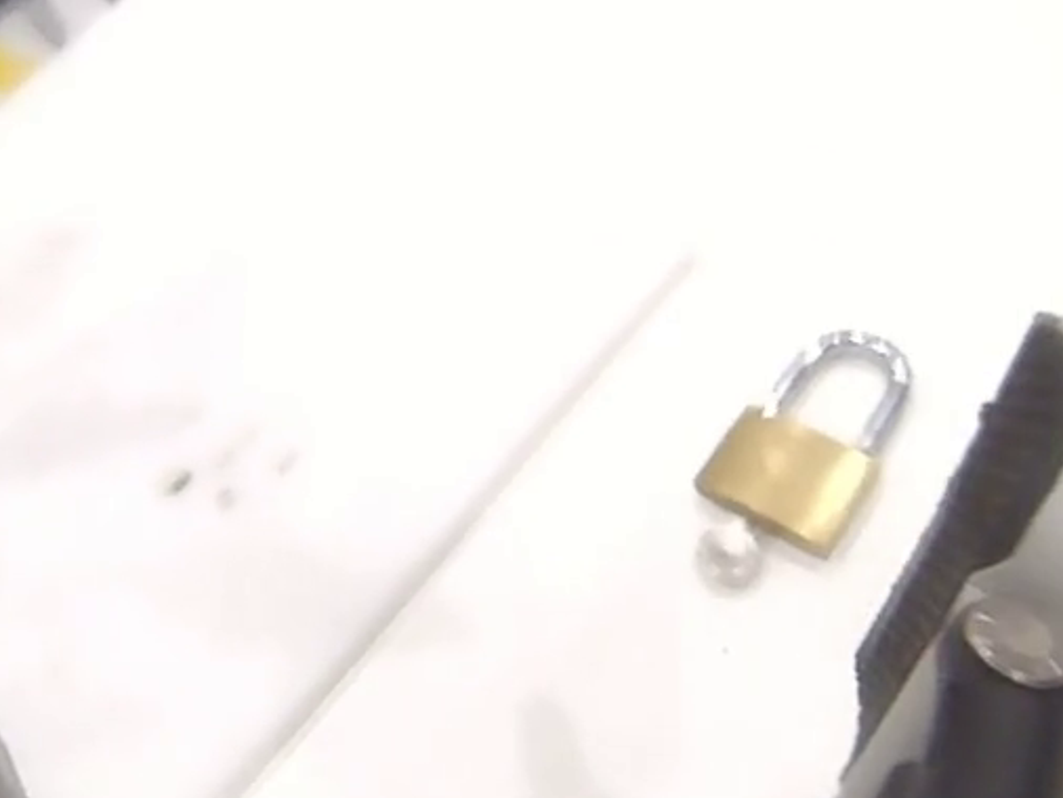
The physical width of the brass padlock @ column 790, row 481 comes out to 4 cm.
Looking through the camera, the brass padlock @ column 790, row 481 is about 31 cm away.
